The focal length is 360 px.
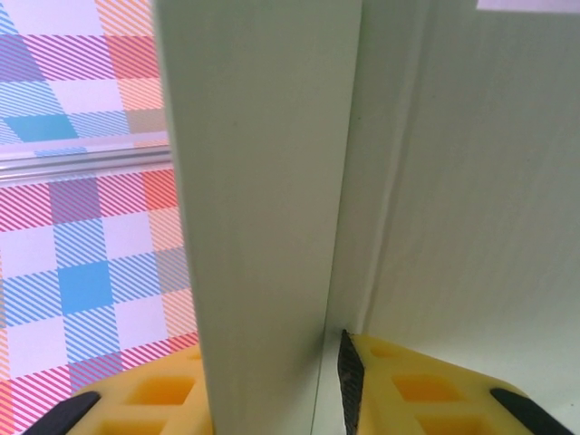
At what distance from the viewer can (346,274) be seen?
0.284 ft

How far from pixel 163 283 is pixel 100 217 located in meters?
0.183

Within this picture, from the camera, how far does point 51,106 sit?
0.540 m

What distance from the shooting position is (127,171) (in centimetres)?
74.8

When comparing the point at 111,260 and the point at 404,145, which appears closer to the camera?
the point at 404,145

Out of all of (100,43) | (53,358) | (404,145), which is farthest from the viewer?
(53,358)

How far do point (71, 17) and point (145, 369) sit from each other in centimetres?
46.7

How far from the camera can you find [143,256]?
71.6 centimetres

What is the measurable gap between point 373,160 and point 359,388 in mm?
47

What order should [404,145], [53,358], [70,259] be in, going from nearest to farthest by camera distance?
[404,145], [53,358], [70,259]

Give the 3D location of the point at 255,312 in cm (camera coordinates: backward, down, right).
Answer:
(-6.6, 1.7, -0.6)

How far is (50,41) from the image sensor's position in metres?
0.422

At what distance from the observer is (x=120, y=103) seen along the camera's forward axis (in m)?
0.574

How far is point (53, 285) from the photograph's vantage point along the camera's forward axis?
0.661 m

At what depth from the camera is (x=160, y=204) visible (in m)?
0.751

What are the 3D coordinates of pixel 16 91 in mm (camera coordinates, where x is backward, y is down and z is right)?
(-493, -178, -376)

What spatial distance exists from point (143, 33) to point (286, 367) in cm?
48.3

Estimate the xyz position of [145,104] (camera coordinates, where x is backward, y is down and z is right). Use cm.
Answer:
(-59.1, -19.1, -23.4)

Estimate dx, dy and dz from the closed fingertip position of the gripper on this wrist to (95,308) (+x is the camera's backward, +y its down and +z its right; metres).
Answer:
(-0.577, 0.135, -0.362)

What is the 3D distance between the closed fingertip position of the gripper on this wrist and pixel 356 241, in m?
0.034

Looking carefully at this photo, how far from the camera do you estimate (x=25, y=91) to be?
49.7cm

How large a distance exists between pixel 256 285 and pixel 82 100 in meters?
0.603

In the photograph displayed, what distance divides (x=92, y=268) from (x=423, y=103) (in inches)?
29.21

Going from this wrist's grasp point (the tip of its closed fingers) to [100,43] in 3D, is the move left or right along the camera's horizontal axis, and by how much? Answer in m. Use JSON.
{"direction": "left", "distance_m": 0.235}

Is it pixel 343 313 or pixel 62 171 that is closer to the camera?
pixel 343 313

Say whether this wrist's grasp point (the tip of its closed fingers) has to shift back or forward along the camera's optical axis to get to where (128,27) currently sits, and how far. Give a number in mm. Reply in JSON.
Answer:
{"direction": "forward", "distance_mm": 334}
